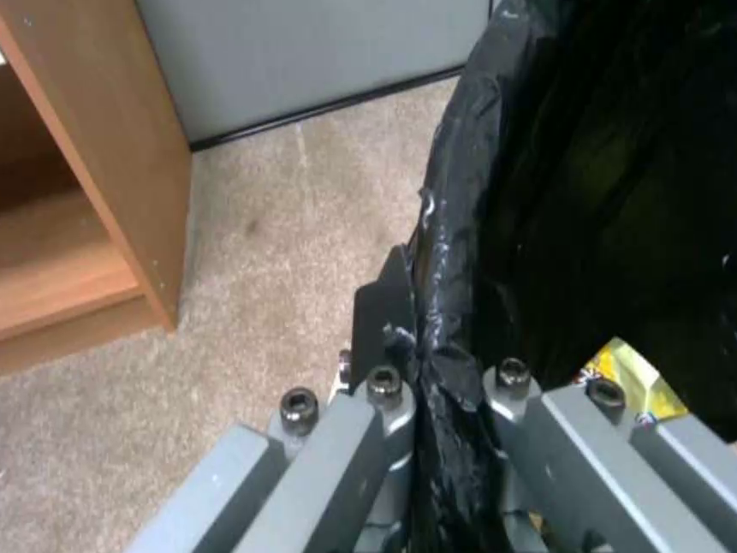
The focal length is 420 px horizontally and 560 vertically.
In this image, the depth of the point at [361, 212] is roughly 58.3 centimeters.
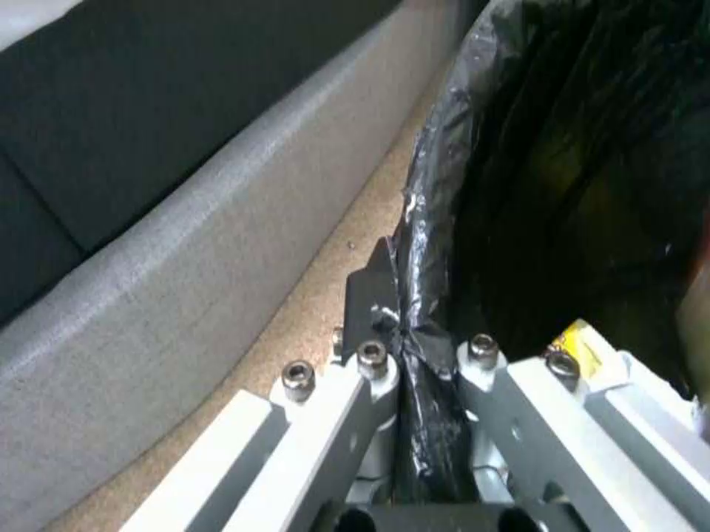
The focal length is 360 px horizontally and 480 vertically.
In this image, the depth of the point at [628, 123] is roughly 17.6 centimeters.
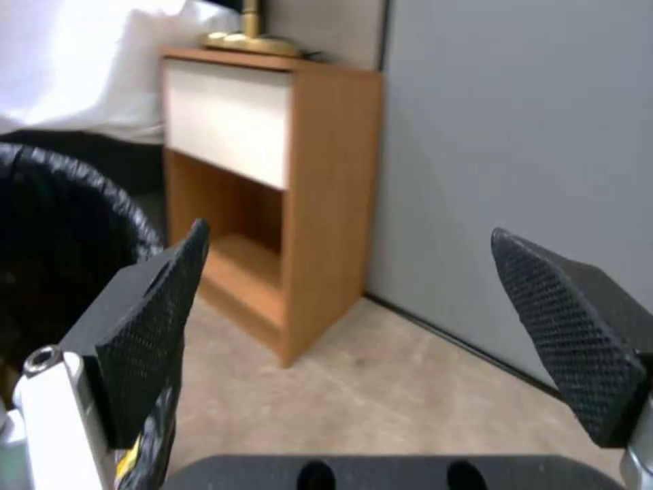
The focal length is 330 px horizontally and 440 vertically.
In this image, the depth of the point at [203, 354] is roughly 66.6 centimeters.
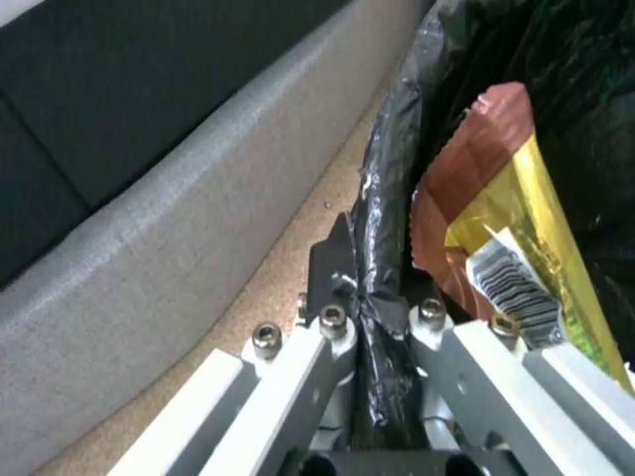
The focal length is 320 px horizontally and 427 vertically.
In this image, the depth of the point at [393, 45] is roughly 61.8 centimeters.
